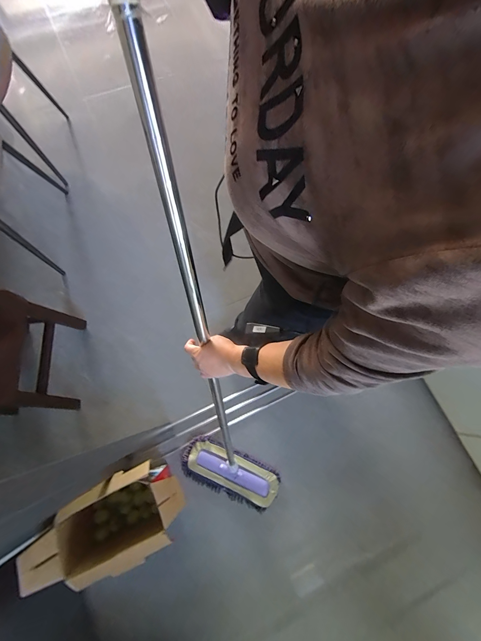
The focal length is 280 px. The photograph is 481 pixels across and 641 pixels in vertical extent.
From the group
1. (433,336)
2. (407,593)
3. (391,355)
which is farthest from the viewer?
(407,593)

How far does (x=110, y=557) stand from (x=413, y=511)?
1.482 metres

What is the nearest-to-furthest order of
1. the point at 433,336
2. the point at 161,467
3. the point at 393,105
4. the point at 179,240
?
the point at 393,105 < the point at 433,336 < the point at 179,240 < the point at 161,467

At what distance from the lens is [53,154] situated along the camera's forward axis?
4.478 ft

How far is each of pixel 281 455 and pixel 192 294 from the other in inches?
35.25

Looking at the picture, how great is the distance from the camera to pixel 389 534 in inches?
56.18

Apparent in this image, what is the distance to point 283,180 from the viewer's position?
0.699 feet

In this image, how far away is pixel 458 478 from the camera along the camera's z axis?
4.560 feet

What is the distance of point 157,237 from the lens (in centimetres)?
142.4

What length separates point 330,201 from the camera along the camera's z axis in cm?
19.0

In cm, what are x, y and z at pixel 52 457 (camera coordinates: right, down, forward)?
(-72.5, 53.0, 107.7)

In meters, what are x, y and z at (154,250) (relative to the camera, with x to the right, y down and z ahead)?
(-0.431, -0.355, 1.404)

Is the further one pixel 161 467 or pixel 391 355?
pixel 161 467

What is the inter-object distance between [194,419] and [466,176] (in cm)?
112.9

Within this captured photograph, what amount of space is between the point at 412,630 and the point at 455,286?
1.682 meters

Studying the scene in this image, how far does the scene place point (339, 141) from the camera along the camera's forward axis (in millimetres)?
175

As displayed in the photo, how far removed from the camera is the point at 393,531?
56.38 inches

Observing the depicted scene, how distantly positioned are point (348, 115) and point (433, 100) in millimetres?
49

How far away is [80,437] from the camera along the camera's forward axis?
1155mm

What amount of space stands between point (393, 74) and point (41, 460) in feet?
4.593

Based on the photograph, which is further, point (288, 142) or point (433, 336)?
point (288, 142)

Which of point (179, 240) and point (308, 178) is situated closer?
point (308, 178)

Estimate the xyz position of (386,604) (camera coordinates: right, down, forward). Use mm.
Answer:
(630, 1223, 1202)
